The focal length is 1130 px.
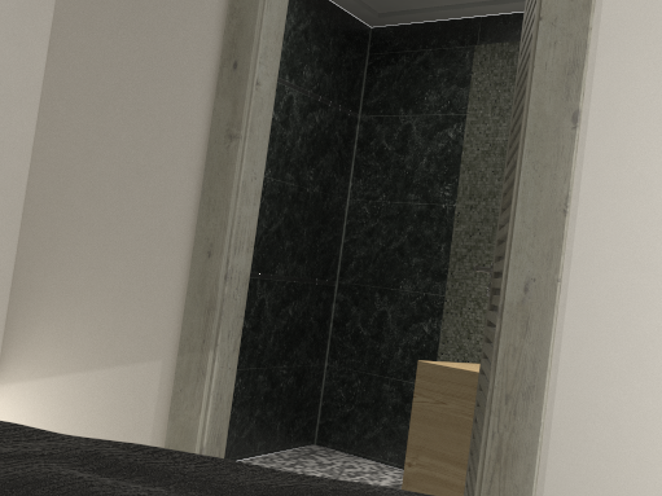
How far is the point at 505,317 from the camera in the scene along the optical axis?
141 inches

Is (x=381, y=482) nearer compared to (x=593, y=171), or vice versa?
(x=593, y=171)

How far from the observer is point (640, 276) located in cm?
340

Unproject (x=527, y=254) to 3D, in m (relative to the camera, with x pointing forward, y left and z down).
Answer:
(3.57, -0.62, 0.02)

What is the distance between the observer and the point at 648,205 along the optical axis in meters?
3.40

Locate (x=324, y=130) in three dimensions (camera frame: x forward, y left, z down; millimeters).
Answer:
(7228, 32, -741)

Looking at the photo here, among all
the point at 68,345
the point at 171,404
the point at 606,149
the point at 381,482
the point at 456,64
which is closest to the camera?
the point at 606,149

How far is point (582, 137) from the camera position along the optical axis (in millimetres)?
3510

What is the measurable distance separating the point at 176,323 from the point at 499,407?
1376 millimetres

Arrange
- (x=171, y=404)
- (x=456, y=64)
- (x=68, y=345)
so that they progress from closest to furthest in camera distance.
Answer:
(x=171, y=404), (x=68, y=345), (x=456, y=64)

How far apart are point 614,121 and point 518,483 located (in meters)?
1.18

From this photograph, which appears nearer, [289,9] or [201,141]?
[201,141]

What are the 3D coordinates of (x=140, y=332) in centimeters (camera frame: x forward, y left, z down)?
(449, 70, 31)

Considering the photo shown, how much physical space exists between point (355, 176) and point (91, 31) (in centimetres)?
306

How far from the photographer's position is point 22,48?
4793mm

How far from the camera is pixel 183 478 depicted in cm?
187

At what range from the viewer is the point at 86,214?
4706mm

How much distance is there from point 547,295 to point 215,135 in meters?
1.49

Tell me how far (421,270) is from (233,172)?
2.89 metres

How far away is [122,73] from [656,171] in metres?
2.25

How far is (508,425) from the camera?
3.55 m

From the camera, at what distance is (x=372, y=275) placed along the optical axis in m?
7.36

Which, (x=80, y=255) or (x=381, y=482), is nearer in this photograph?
(x=80, y=255)
